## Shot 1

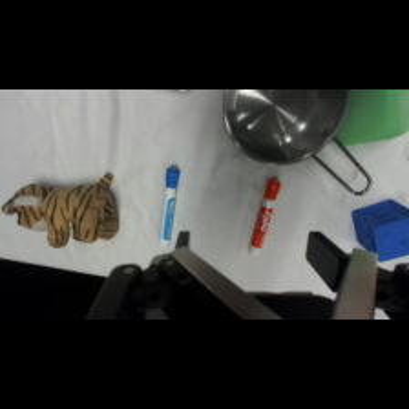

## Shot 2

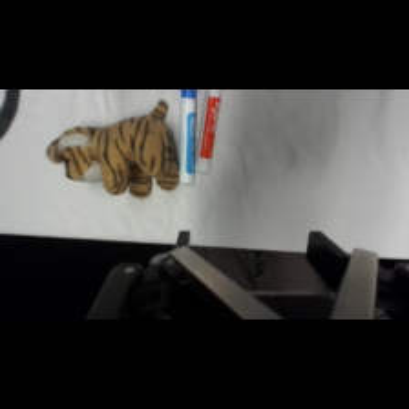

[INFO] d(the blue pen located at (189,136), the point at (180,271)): 194 mm
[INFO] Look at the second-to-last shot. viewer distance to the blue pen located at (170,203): 314 mm
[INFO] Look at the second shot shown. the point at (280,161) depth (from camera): 265 mm
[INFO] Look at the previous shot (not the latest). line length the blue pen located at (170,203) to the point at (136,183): 59 mm
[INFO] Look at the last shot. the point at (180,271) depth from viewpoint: 101 mm
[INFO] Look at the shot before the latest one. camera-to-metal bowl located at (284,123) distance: 272 mm
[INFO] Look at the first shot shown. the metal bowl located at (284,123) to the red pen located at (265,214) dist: 121 mm
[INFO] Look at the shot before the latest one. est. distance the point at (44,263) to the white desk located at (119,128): 270 mm
